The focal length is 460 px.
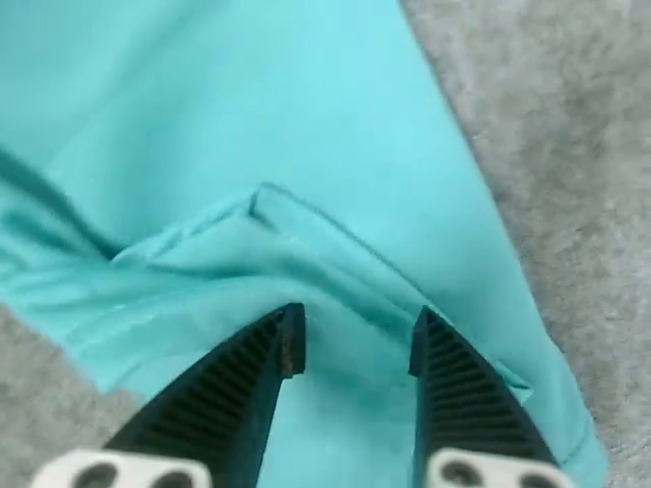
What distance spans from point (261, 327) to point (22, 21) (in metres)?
0.098

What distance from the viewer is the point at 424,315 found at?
126mm

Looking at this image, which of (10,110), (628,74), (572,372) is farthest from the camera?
(572,372)

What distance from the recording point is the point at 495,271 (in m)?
0.140

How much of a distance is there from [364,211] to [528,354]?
70mm

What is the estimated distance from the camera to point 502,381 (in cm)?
9.8

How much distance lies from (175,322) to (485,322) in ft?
0.307

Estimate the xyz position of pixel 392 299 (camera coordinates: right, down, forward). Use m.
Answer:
(0.017, 0.017, 0.138)

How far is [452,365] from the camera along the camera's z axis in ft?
0.343

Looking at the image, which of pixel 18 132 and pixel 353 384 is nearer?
pixel 18 132

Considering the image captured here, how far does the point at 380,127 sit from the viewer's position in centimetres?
13.4

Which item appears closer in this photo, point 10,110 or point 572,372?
point 10,110

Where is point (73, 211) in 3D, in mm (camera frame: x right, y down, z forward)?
(-70, -9, 123)

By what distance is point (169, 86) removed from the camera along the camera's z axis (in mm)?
124

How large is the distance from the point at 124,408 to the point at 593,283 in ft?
0.544

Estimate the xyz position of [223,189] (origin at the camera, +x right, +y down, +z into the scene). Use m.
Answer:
(-0.031, -0.015, 0.127)

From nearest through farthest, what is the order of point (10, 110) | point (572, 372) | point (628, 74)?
1. point (10, 110)
2. point (628, 74)
3. point (572, 372)

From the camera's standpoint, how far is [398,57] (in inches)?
5.10

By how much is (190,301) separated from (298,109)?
62 millimetres

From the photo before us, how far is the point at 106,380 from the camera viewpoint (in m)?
0.136

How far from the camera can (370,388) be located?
148 millimetres

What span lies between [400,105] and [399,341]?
71 millimetres

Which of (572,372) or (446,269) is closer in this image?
(446,269)
